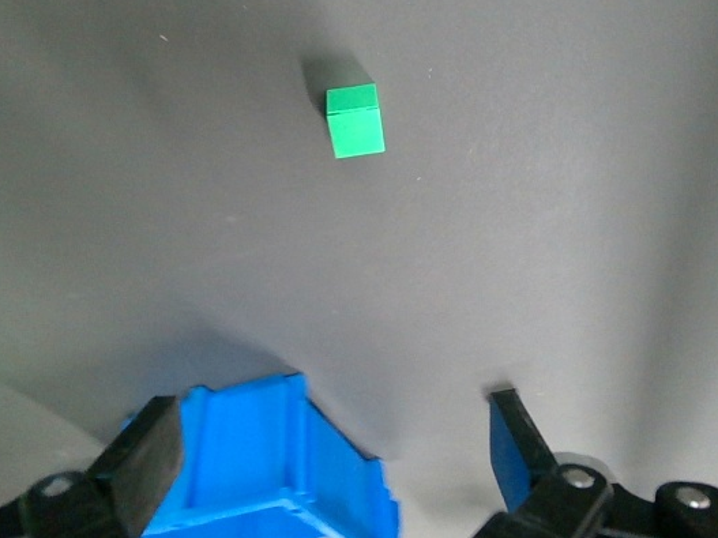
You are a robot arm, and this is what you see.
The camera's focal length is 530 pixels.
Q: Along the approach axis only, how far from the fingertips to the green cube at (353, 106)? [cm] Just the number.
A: 19.7
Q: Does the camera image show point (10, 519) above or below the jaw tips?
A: below
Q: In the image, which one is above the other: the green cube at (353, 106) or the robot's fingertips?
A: the green cube at (353, 106)
